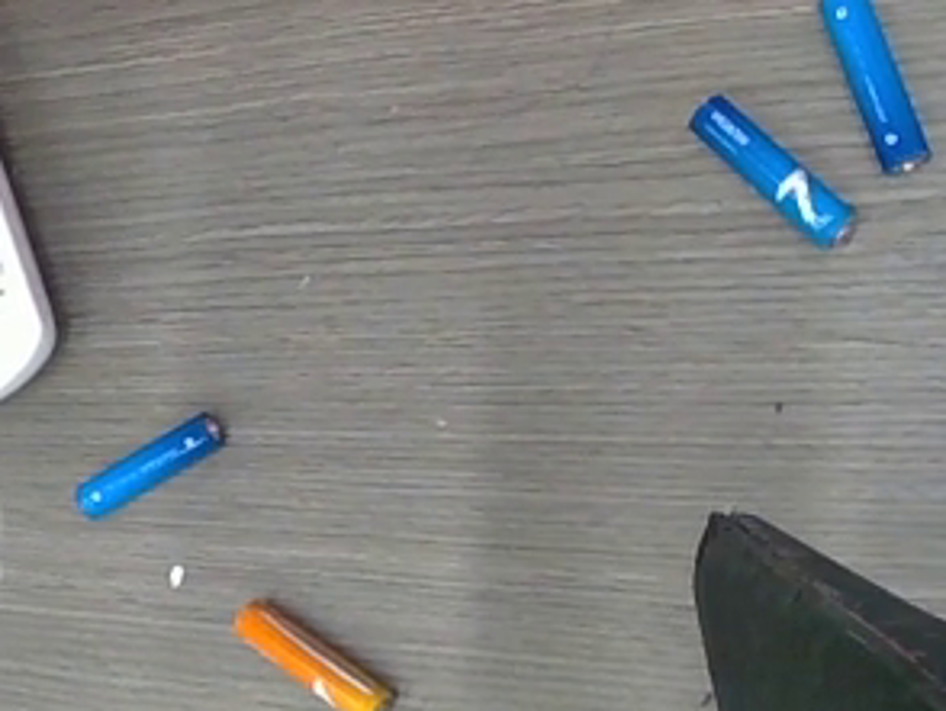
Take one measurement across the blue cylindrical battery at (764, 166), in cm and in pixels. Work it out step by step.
Real size ≈ 4.3 cm
Opposite edges: (698, 108), (846, 237)
Size in pixels = √((846 − 698)² + (237 − 108)²) = 196 px
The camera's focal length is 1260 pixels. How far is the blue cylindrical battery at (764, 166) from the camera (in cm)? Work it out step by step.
Depth = focal length × real size ÷ size in pixels = 1260 × 4.3 ÷ 196 = 27.6 cm
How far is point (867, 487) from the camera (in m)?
0.26
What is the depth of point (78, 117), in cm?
36.0
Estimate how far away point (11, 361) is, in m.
0.33
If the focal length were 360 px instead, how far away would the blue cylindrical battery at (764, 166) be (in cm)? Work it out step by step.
Depth = focal length × real size ÷ size in pixels = 360 × 4.3 ÷ 196 = 7.9 cm
